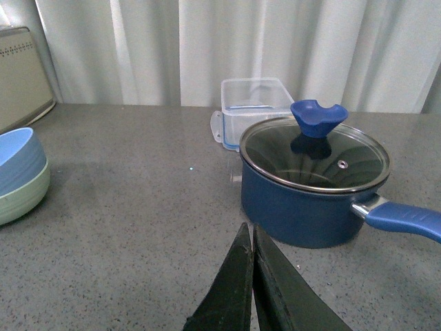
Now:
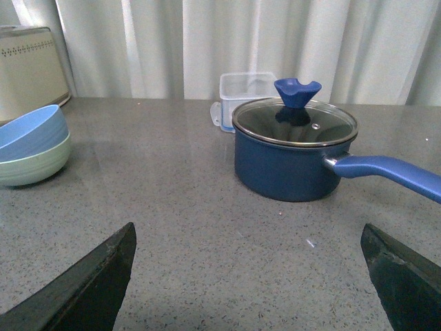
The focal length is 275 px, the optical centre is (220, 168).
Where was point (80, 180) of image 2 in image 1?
[62, 217]
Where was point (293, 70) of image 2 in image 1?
[302, 76]
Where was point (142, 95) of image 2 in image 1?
[135, 101]
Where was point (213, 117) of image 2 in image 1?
[213, 131]
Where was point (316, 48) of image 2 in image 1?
[327, 52]
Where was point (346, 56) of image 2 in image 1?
[359, 60]
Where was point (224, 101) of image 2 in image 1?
[226, 116]
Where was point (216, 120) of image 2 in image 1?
[217, 135]
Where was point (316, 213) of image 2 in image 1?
[340, 265]
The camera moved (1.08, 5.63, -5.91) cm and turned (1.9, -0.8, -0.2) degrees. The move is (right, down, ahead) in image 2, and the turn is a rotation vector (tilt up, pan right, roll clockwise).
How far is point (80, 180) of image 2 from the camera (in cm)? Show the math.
Match in image 1: (62, 217)
Lens distortion: small
Without the rotation = (62, 217) rotated by (-1.9, 0.8, 0.2) degrees = (66, 225)
Disparity in y = 225 - 180 = 45 px
Pixels from centre = 225 - 168 = 57 px
Depth = (focal length × move down - pixels from centre × move ahead) / disparity = (275 × 5.63 - 57 × (-5.91)) / 45 = (1548.25 - (-336.87)) / 45 = 1885.12 / 45 = 41.9 cm
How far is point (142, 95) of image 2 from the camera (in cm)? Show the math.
Match in image 1: (135, 101)
Lens distortion: small
Without the rotation = (135, 101) rotated by (-1.9, 0.8, 0.2) degrees = (140, 111)
Disparity in y = 111 - 95 = 16 px
Pixels from centre = 111 - 168 = -57 px
Depth = (focal length × move down - pixels from centre × move ahead) / disparity = (275 × 5.63 - (-57) × (-5.91)) / 16 = (1548.25 - 336.87) / 16 = 1211.38 / 16 = 75.7 cm
